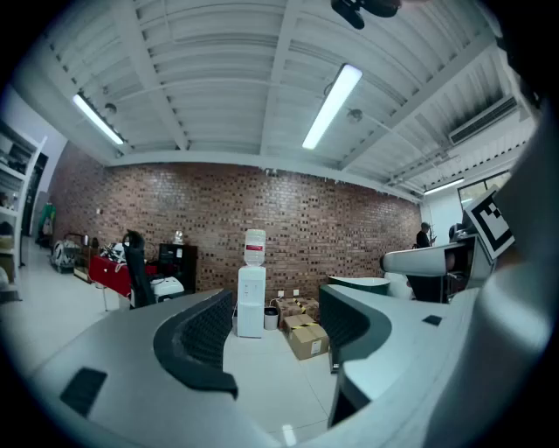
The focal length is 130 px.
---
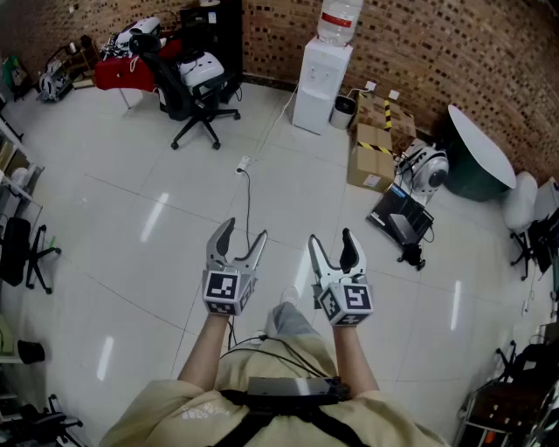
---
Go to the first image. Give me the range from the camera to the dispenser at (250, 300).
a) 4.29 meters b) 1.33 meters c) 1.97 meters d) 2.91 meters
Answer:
b)
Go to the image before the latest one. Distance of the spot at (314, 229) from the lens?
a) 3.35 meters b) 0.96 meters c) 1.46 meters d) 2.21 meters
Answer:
d)
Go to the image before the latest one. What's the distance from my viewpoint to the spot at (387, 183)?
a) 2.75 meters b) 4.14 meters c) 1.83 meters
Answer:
a)
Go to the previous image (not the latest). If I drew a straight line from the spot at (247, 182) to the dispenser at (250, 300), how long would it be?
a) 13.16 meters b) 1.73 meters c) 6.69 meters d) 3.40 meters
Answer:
b)
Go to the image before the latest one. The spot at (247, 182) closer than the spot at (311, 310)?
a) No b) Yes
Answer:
a)
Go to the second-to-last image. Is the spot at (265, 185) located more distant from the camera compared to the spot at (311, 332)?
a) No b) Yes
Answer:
b)
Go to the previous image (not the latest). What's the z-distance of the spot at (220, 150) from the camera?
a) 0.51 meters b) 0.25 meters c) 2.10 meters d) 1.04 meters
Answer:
c)
